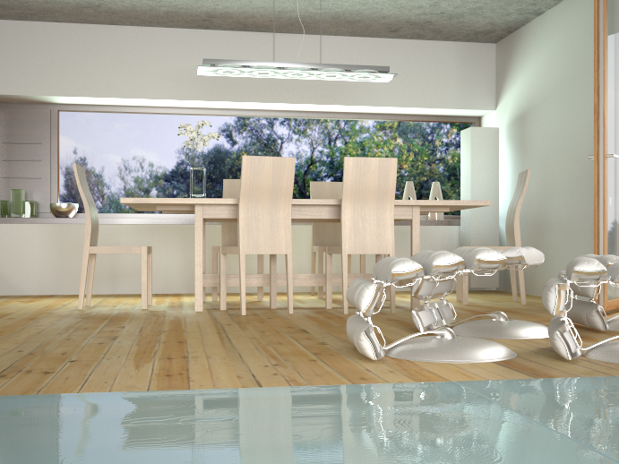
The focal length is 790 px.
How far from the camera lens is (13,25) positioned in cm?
714

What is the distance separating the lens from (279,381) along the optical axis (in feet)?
8.52

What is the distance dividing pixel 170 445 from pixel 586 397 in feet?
4.08

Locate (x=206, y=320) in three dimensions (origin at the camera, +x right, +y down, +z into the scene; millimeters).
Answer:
(-612, 525, 4725)

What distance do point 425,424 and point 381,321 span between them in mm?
2689

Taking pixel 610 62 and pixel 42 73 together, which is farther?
pixel 42 73

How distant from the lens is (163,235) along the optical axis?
733cm

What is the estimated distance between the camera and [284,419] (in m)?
2.02

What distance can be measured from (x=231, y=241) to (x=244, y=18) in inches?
78.3

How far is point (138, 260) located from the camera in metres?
7.29

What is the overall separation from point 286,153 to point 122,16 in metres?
2.02

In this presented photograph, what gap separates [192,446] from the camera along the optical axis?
69.0 inches

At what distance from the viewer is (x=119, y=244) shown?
726 centimetres

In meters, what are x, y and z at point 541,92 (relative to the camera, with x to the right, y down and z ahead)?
(2.02, -1.21, 6.89)

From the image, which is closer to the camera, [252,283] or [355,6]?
[252,283]

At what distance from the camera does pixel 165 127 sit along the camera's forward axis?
7770mm

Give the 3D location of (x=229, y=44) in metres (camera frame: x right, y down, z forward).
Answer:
(-0.74, -1.75, 7.46)

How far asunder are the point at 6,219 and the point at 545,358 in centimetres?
543

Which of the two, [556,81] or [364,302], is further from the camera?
[556,81]

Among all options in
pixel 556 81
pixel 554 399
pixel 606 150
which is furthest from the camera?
pixel 556 81

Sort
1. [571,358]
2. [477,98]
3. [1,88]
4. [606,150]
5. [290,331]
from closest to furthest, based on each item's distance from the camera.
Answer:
[571,358]
[290,331]
[606,150]
[1,88]
[477,98]

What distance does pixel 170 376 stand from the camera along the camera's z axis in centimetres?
269

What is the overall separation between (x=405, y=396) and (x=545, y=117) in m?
5.02
